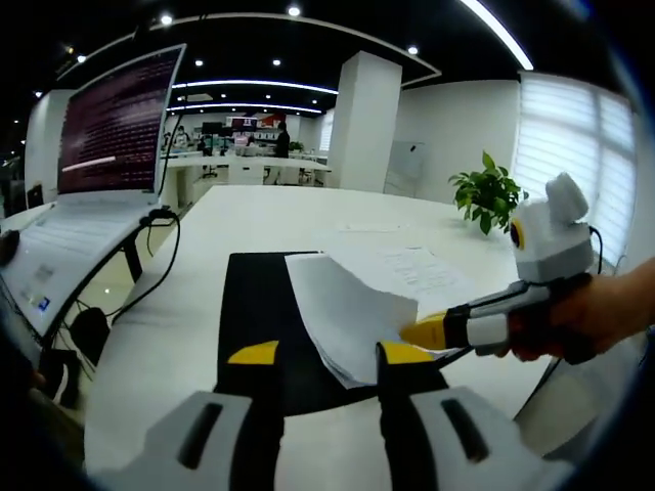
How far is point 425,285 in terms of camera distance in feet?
1.207

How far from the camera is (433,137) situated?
2.814 metres

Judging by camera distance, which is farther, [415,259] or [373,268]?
[415,259]

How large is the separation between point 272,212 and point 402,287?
1.543 feet

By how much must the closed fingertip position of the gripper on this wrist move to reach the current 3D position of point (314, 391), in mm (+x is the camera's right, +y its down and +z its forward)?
(-19, 88, 65)

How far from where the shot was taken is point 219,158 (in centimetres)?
246.0

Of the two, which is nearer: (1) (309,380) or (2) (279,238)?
(1) (309,380)

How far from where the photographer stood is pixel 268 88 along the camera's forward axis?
4725mm

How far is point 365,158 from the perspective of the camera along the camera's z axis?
9.283 feet

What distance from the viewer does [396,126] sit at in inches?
141.43

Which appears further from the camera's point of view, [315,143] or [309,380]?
[315,143]

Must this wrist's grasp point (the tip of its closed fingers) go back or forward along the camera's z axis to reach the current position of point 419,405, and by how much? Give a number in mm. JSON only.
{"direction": "back", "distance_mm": 64}

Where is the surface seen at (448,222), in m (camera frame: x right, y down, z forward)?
(0.565, -0.108, 0.913)

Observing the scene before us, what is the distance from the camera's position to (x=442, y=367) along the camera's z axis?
214 millimetres

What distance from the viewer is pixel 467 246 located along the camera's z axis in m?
0.648

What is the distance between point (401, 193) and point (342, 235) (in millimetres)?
3377

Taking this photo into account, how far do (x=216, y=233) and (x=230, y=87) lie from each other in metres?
6.144

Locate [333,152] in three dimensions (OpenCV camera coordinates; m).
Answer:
(0.044, -1.368, 2.990)

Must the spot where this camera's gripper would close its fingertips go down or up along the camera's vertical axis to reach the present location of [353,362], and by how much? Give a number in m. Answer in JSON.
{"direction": "down", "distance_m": 0.074}

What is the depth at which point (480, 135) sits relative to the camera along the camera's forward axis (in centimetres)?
204.9

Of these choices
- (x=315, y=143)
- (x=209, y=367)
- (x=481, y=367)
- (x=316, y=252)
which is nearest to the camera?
(x=209, y=367)

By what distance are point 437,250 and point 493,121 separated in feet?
8.863

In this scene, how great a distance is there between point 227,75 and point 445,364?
18.295ft

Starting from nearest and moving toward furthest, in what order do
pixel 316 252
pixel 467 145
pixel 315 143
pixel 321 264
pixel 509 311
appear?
pixel 509 311
pixel 321 264
pixel 316 252
pixel 467 145
pixel 315 143

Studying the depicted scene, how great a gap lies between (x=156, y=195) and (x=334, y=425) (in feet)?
1.117

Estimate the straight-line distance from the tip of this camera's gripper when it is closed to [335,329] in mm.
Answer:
154

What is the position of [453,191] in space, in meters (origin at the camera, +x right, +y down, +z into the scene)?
(1.724, -0.745, 2.585)
